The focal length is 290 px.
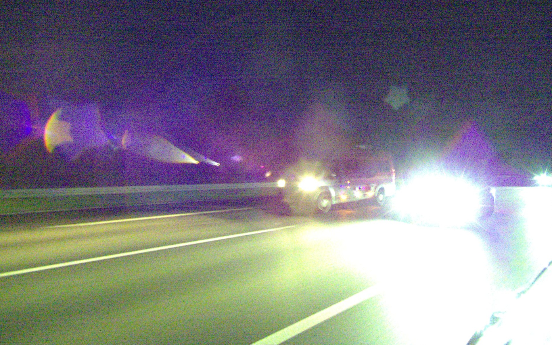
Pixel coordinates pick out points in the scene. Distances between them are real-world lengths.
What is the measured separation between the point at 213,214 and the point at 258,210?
1872mm

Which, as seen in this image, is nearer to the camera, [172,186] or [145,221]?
[145,221]

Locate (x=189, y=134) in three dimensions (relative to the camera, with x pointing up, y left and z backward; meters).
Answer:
(2.77, 6.91, -23.90)

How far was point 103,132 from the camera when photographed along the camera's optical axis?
16.3 meters

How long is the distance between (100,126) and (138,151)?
2384 mm

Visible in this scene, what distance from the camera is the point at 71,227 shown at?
7.51 m

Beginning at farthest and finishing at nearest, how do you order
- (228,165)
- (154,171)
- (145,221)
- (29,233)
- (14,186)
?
(228,165) → (154,171) → (14,186) → (145,221) → (29,233)

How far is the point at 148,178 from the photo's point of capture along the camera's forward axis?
55.5 ft

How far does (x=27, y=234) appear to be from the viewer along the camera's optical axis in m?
6.75

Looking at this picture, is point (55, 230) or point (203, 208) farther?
point (203, 208)

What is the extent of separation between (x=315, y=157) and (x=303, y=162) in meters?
0.64

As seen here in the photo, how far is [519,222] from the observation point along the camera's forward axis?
8.45 metres

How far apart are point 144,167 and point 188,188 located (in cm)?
344

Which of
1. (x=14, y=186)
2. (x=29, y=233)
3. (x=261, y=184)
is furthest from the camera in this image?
(x=261, y=184)

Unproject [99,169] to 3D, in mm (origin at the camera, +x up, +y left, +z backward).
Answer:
(-28, 8967, -14782)

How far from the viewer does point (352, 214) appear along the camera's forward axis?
9771mm

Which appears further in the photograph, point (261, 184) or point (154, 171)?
point (261, 184)

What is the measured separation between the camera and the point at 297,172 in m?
12.1

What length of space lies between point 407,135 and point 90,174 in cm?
4882

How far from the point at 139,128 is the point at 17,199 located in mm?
7471

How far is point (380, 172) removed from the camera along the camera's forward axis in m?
13.0

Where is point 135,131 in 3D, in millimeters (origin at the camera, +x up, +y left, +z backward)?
(2185, 8267, -17292)

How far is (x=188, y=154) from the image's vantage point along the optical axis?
19422mm
